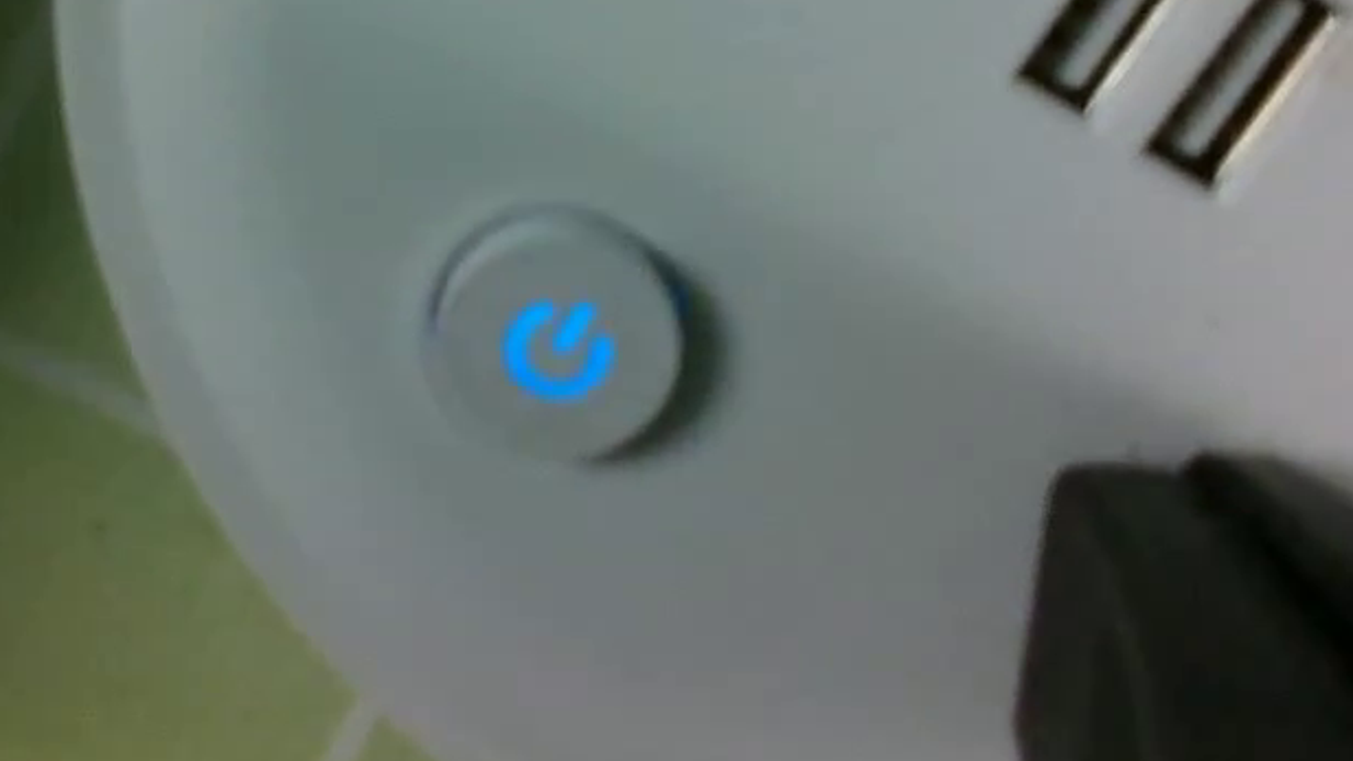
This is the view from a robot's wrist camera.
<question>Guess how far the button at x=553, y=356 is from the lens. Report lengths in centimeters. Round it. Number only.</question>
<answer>12</answer>
